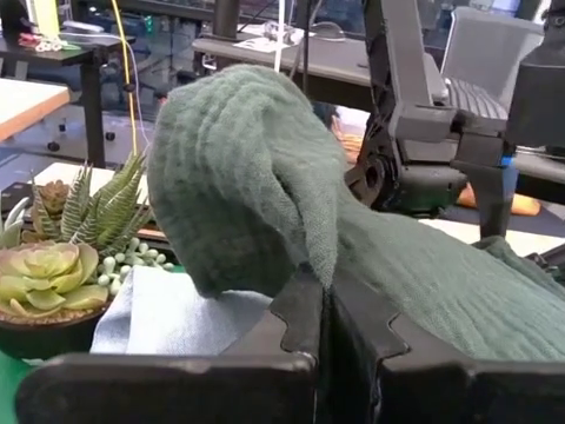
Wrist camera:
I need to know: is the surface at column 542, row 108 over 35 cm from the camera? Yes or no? No
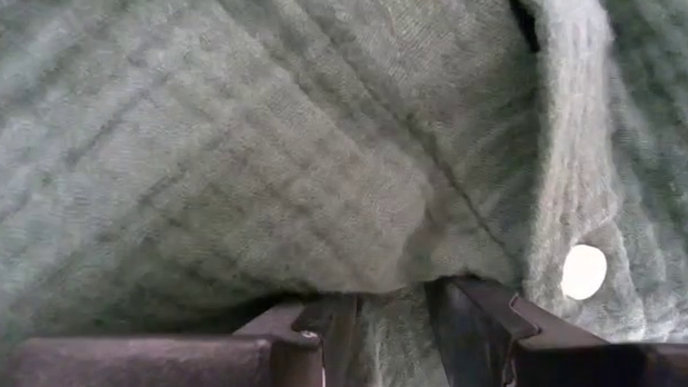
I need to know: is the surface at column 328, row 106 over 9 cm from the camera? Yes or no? No
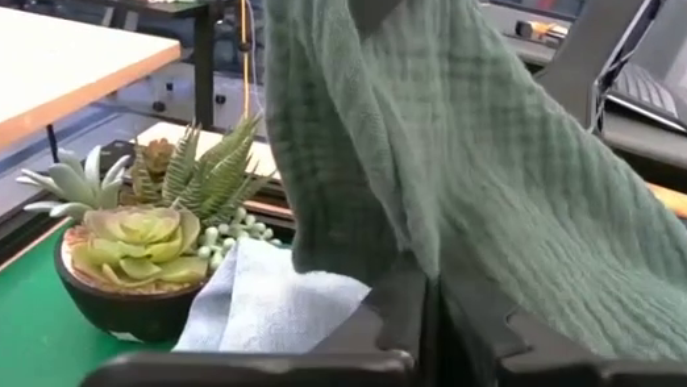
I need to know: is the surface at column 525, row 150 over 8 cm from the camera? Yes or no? Yes
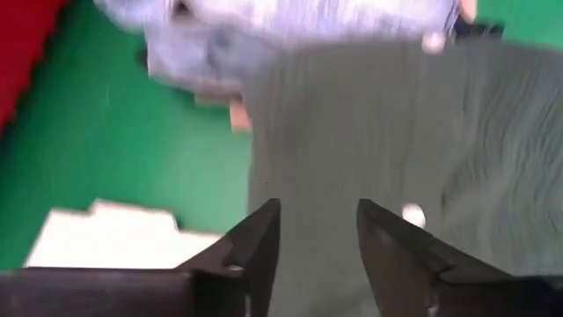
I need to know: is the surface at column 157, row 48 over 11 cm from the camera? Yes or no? Yes
